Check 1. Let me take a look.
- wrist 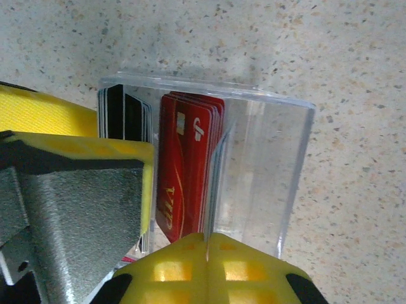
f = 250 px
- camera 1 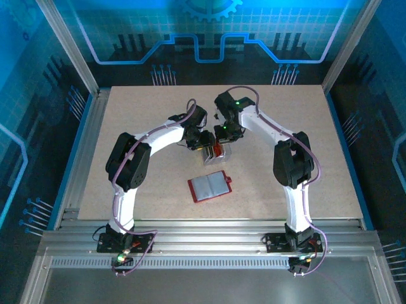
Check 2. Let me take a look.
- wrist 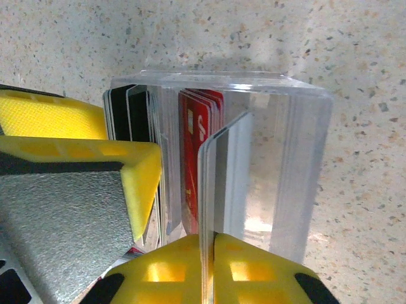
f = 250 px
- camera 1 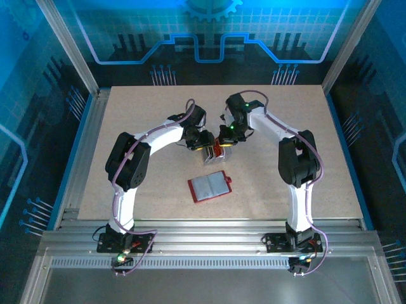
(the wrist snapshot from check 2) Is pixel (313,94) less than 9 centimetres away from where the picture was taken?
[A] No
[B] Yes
A
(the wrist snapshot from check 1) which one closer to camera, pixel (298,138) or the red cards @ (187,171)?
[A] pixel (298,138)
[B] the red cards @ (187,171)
B
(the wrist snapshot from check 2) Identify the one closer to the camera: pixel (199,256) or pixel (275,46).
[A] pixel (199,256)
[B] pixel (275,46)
A
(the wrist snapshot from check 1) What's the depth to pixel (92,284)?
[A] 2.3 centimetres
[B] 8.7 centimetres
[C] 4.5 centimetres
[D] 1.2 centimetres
B
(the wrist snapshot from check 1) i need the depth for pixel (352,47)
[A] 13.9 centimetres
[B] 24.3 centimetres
A
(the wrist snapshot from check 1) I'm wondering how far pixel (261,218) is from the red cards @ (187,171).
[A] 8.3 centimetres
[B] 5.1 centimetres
A
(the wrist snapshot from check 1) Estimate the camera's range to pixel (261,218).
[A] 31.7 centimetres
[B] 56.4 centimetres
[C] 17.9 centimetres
C
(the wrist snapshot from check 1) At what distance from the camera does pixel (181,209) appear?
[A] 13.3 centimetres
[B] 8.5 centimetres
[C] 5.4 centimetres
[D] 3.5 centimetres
A
